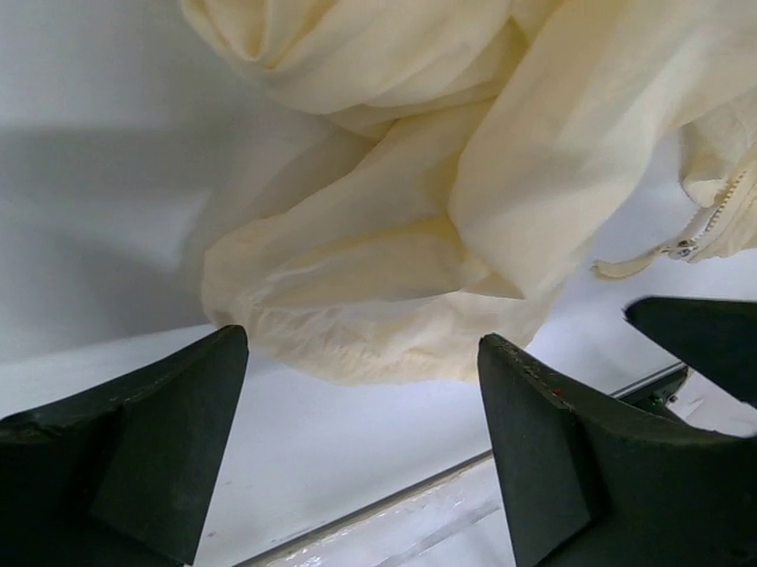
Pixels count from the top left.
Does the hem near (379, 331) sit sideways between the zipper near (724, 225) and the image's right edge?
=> No.
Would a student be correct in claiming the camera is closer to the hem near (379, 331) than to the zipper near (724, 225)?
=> Yes.
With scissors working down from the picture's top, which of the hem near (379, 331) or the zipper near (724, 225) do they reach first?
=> The zipper.
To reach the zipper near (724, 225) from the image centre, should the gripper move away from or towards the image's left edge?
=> Away from.
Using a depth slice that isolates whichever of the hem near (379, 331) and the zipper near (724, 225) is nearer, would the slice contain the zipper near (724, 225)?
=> No.
